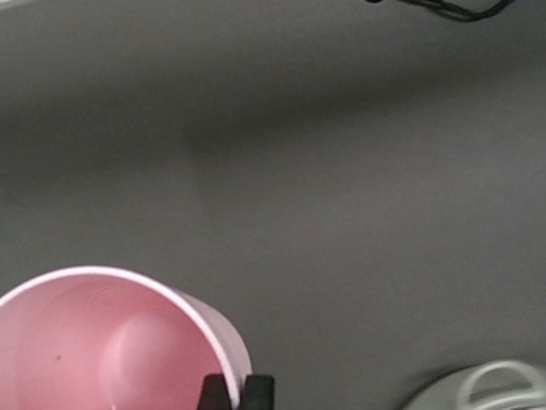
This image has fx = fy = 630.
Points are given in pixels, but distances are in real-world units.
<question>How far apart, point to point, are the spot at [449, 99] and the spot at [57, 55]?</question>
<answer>My estimate is 15.7 inches.</answer>
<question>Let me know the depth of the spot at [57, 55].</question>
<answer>That's 24.9 inches.</answer>
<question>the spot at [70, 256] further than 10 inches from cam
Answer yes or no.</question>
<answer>yes</answer>
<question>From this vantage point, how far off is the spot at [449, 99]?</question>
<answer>24.8 inches or so.</answer>
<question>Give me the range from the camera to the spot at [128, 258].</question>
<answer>Estimated at 25.1 inches.</answer>
